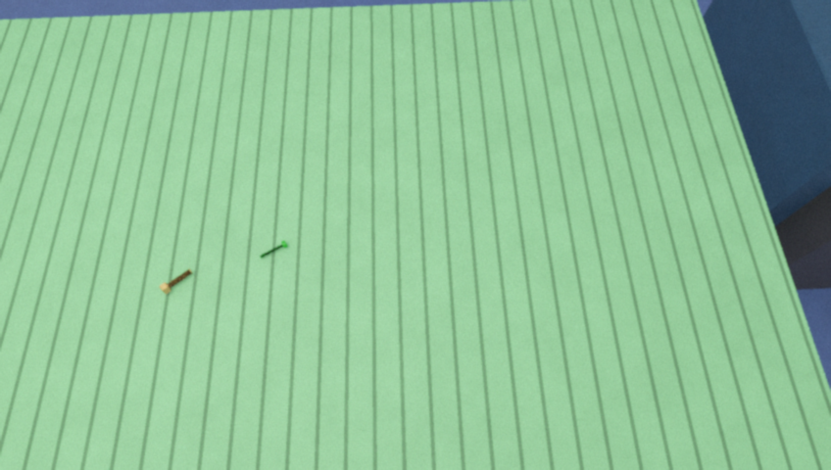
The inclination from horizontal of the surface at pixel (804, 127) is 90°.
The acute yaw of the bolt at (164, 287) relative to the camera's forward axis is 52°.
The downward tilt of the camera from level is 66°.
